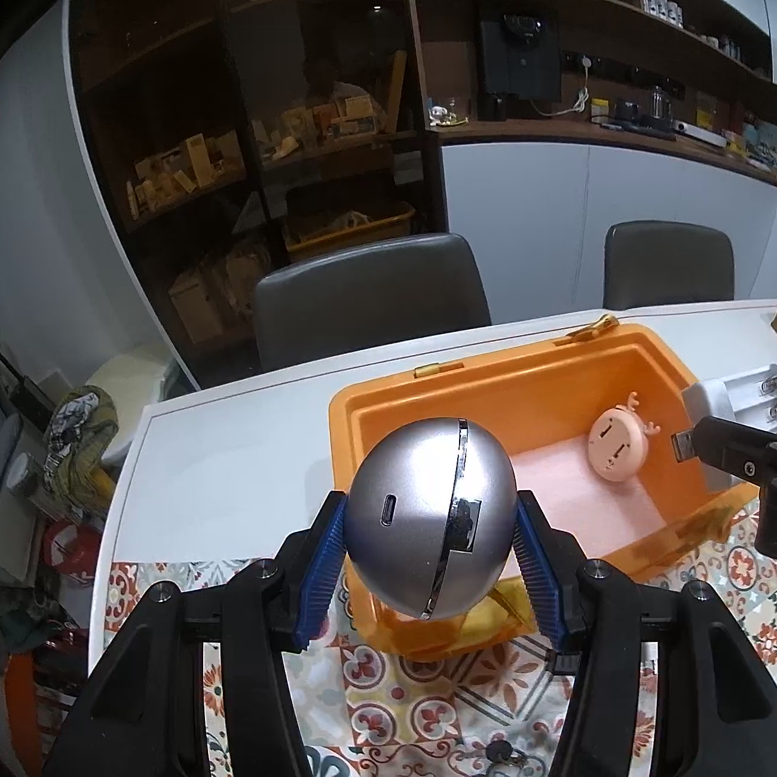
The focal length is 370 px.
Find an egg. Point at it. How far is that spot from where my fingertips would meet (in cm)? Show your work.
Where the fingertips would meet: at (429, 502), depth ≈ 13.1 cm
Egg: at (431, 517), depth ≈ 9.3 cm
Ahead = object depth − fingertip depth = 9.3 − 13.1 = -3.8 cm
Right of the fingertips ≈ 0.1 cm
Down from the fingertips ≈ -0.6 cm
Straight-line distance = √(ahead² + right² + down²) = √((-3.8)² + 0.1² + (-0.6)²) = 3.8 cm
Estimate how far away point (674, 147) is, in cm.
73.6
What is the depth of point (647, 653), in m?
0.220
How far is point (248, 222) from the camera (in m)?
1.244
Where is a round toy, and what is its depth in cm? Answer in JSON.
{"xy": [617, 446], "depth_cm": 31.9}
